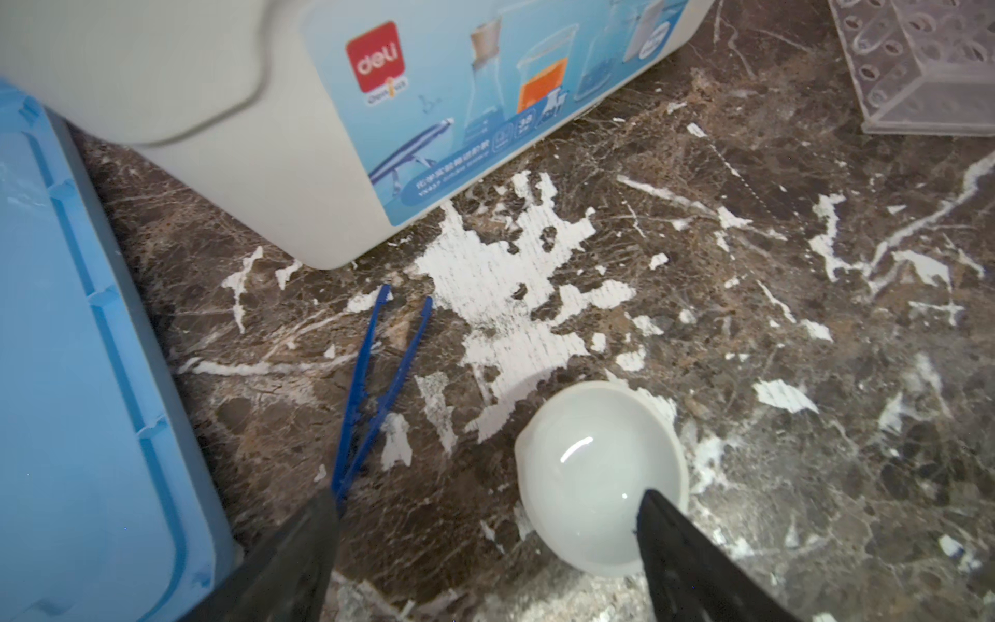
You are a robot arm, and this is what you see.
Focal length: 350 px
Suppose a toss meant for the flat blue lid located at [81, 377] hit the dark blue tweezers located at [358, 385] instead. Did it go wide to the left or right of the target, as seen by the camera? right
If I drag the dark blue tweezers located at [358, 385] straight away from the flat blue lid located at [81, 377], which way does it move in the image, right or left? right
